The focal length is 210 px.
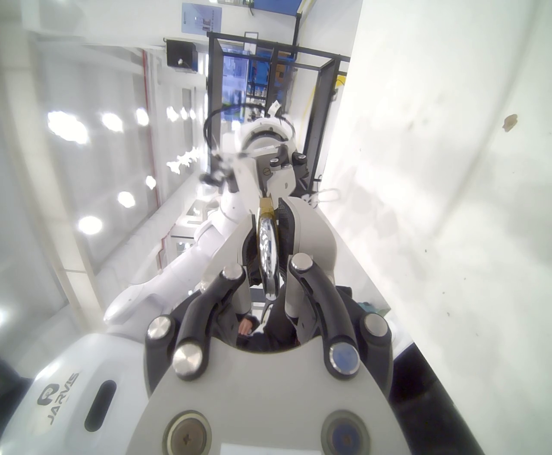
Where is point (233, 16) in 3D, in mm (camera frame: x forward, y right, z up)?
(3386, -667, 3505)

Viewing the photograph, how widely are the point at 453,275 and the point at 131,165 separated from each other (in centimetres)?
536.2

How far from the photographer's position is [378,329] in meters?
0.070

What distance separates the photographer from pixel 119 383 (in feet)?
1.006

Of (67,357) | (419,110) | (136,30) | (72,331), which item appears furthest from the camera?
(72,331)

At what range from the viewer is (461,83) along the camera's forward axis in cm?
19.9

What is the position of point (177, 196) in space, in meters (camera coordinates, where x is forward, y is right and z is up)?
(5.688, -2.630, 0.622)

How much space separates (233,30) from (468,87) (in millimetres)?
4649

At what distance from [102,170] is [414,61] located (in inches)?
193.02

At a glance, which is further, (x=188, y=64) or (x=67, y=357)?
(x=188, y=64)

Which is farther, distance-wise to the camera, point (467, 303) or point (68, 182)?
point (68, 182)

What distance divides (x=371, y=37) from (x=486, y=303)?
18.88 inches

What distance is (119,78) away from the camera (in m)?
3.666

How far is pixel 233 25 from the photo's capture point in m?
3.439

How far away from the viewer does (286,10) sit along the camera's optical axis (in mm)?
3344

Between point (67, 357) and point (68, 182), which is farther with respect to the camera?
point (68, 182)

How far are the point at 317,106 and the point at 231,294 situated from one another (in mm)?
1525

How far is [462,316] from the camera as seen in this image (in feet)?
0.608

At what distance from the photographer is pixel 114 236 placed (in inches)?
166.85

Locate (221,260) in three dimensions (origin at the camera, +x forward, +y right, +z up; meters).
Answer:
(0.100, -0.025, -0.020)

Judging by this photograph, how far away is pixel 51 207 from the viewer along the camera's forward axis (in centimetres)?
302.6

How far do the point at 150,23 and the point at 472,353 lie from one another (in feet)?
16.004

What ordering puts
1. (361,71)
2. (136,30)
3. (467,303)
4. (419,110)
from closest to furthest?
(467,303) → (419,110) → (361,71) → (136,30)
